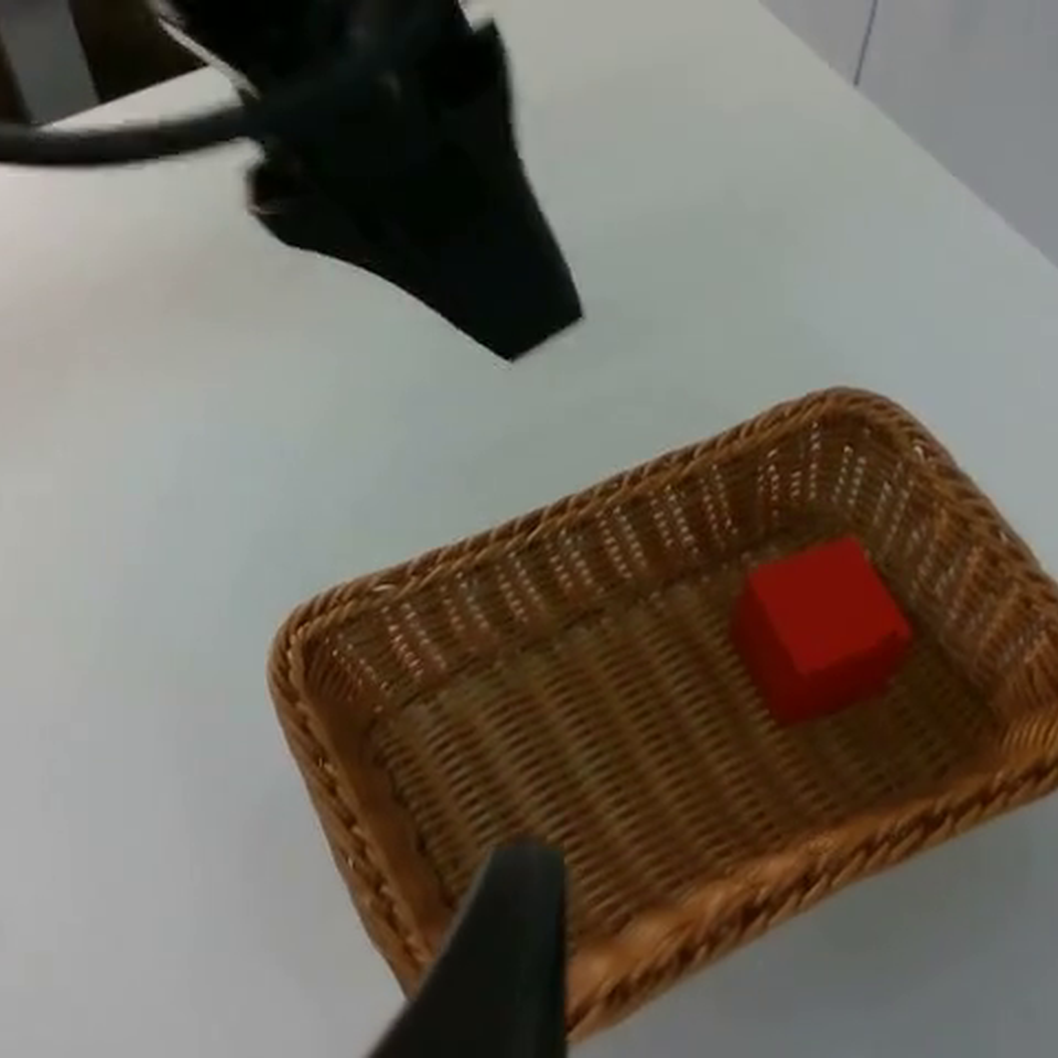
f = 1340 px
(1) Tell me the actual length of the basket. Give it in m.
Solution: 0.297 m
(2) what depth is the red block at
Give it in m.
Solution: 0.519 m
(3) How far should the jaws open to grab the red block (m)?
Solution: 0.064 m
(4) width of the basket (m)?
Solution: 0.186 m
